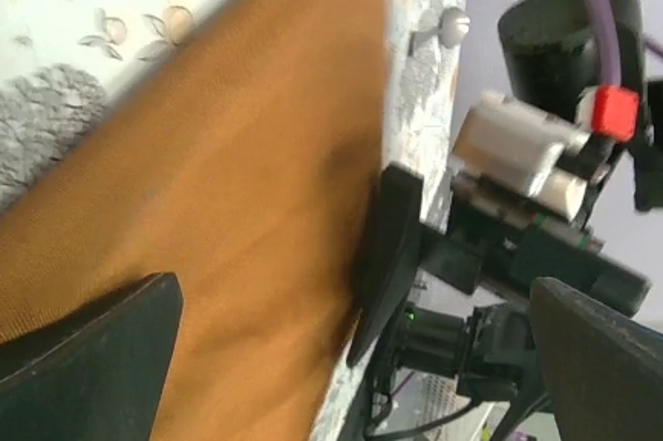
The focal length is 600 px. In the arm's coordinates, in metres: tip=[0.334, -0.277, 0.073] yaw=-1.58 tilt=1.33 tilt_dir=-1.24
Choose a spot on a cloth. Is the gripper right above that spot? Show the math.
Cloth: at (228, 178)
Going straight down, the gripper lands at: (185, 259)
Error right in the picture ≈ 0.026 m
Error up in the picture ≈ 0.011 m
Picture right, in the arm's axes = (cos(yaw), sin(yaw)) = (cos(-1.58), sin(-1.58)) = (-0.009, -1.000)
Picture up, in the arm's axes = (-sin(yaw), cos(yaw)) = (1.000, -0.009)
Move = error right × picture right + error up × picture up = 0.026 × (-0.009, -1.000) + 0.011 × (1.000, -0.009) = (0.011, -0.026) m
New position = tip + move = (0.334, -0.277) + (0.011, -0.026) = (0.345, -0.303) m
Distance to move = √(0.011² + (-0.026)²) = 0.028 m
Lined up (within 0.02 m)? 0.028 ≥ 0.02, so no
